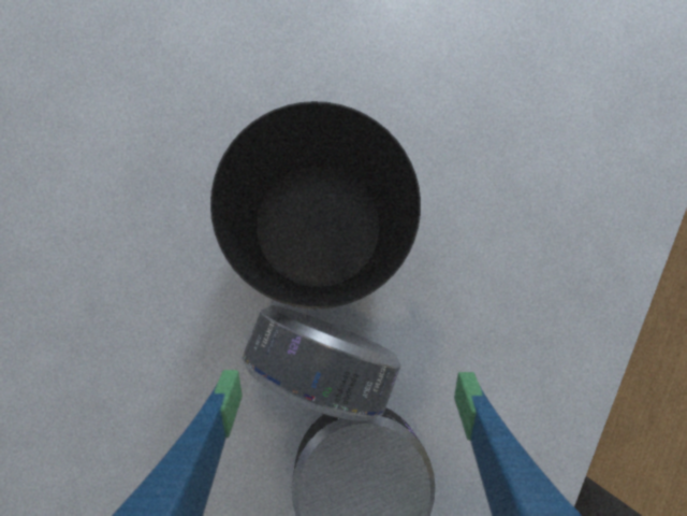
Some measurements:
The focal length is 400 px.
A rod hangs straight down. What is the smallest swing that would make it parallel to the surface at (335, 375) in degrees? 81°.
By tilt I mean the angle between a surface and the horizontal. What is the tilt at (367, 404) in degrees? 40°.
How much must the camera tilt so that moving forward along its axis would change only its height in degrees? 5°.
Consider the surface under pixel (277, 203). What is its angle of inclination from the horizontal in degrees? 0°.
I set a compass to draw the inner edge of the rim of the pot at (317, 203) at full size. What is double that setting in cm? 10.4 cm.
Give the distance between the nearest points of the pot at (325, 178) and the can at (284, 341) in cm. 0.6 cm.
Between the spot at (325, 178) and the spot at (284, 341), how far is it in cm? 12.7 cm.
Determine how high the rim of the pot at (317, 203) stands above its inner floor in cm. 7.2 cm.
